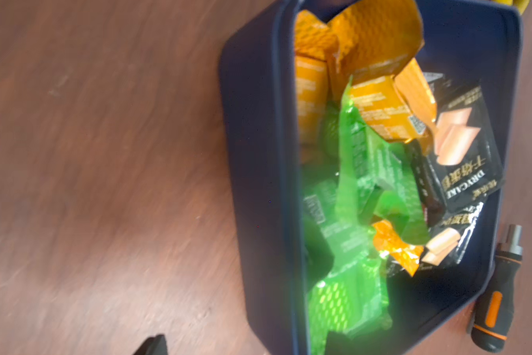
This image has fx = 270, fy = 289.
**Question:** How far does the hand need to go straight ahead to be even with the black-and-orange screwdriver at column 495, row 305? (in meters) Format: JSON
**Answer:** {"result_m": 0.189}

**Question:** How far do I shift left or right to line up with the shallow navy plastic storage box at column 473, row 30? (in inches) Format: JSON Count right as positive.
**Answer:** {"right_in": 5.7}

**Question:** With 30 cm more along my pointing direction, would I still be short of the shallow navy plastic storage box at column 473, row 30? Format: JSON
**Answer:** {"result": false}

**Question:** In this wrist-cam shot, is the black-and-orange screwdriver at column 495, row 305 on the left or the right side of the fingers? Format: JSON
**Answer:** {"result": "right"}

